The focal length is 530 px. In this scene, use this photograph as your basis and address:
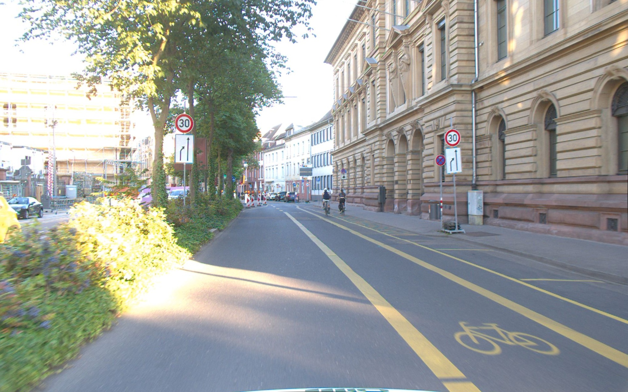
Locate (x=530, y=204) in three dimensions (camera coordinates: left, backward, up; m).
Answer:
(-7.45, -18.59, -0.38)

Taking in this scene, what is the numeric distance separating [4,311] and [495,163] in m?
20.2

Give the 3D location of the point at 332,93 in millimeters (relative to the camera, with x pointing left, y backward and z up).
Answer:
(-1588, -62376, 11145)

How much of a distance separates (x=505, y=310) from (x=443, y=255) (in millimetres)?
5957

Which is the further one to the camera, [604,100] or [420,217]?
[420,217]

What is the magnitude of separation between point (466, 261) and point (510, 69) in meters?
10.5

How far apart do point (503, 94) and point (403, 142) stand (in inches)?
490

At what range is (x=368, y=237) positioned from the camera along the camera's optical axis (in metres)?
17.6

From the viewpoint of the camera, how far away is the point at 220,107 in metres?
25.9

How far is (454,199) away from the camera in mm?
22820

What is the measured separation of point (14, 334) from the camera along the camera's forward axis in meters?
4.47

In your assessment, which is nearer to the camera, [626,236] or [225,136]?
[626,236]

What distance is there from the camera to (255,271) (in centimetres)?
987

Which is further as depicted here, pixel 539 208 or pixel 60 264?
pixel 539 208

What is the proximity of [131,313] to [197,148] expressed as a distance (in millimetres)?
12862

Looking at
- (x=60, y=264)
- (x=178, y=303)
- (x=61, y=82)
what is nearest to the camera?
(x=60, y=264)

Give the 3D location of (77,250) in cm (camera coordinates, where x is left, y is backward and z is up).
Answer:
(318, -696, -73)

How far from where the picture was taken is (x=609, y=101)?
593 inches

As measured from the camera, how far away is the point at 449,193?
2371cm

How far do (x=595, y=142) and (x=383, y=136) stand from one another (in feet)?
71.7

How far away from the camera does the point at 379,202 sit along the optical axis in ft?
120

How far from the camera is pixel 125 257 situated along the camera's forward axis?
684 cm

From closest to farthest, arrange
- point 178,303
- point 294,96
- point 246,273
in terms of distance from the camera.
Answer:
1. point 178,303
2. point 246,273
3. point 294,96
